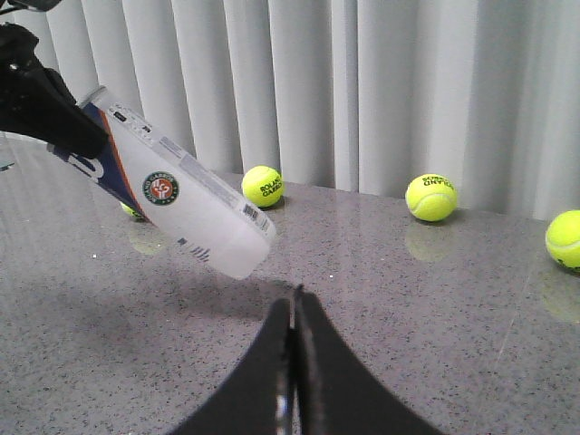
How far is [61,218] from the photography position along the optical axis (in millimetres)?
747

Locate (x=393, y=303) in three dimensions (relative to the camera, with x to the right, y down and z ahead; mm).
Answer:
(110, 99, 460)

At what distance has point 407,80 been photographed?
66.0 cm

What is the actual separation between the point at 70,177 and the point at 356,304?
29.97 inches

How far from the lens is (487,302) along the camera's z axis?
45.0cm

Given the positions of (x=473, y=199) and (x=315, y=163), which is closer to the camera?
(x=473, y=199)

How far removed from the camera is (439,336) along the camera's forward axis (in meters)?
0.41

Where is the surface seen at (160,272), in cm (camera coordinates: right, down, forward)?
(-15.7, 8.1, 55.7)

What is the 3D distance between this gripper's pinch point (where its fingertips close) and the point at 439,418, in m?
0.27

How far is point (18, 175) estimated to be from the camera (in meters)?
1.01

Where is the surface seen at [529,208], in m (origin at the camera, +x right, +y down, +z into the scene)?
(0.343, 0.003, 0.637)

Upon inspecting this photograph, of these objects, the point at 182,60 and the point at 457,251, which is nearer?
the point at 457,251

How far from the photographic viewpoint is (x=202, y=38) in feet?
2.69

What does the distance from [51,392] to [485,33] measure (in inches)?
24.28

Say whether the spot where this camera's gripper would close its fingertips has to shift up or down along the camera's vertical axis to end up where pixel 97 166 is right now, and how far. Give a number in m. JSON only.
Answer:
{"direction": "up", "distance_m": 0.065}

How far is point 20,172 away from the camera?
103.0cm

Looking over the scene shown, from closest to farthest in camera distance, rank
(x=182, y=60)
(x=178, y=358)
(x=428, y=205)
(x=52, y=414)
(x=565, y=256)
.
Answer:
1. (x=52, y=414)
2. (x=178, y=358)
3. (x=565, y=256)
4. (x=428, y=205)
5. (x=182, y=60)

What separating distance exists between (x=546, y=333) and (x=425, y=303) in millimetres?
107

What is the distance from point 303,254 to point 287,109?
29.9 centimetres

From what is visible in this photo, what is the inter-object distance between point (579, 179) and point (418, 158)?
0.698ft

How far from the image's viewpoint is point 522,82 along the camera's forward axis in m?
0.59

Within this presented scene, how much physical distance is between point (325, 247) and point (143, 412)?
302 millimetres

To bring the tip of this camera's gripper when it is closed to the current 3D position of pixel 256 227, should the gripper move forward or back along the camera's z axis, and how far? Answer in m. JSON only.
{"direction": "forward", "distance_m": 0.285}

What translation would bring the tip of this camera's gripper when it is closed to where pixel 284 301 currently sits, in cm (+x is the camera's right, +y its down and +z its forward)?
(-0.4, -0.9, -0.6)

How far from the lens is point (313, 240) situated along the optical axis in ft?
1.99

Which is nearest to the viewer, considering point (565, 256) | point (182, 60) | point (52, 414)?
point (52, 414)

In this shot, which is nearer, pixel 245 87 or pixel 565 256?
pixel 565 256
